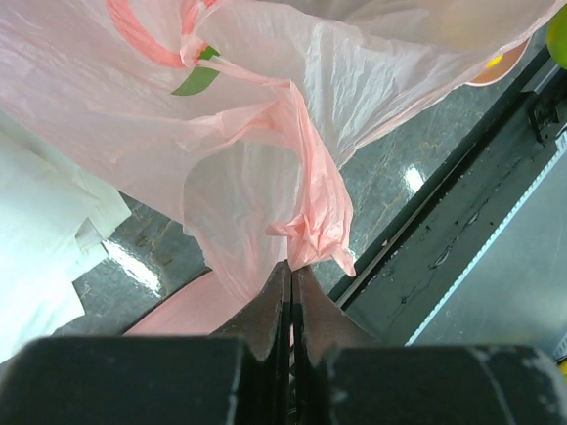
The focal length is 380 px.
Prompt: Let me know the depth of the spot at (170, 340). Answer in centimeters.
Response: 3.4 cm

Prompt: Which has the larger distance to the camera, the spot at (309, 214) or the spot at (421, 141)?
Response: the spot at (421, 141)

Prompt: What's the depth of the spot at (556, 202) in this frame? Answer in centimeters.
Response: 58.9 cm

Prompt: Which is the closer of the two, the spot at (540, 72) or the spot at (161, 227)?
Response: the spot at (161, 227)

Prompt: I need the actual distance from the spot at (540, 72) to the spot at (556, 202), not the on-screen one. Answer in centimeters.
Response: 20.5 cm

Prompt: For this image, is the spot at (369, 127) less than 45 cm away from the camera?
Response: yes

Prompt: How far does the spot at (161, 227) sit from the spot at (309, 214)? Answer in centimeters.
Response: 21.5 cm

